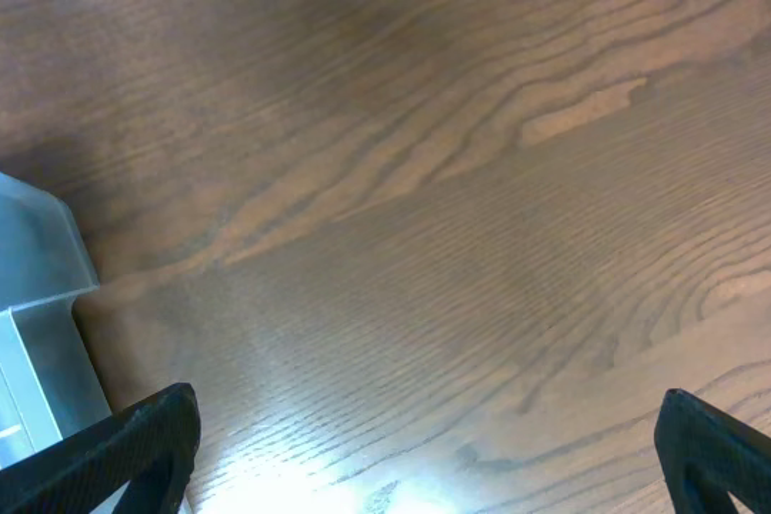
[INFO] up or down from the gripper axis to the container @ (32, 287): down
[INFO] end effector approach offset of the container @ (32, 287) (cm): 11.4
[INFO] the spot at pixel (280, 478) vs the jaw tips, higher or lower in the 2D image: lower
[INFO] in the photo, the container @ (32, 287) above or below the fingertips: above
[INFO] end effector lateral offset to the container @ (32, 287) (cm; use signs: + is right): -18.4
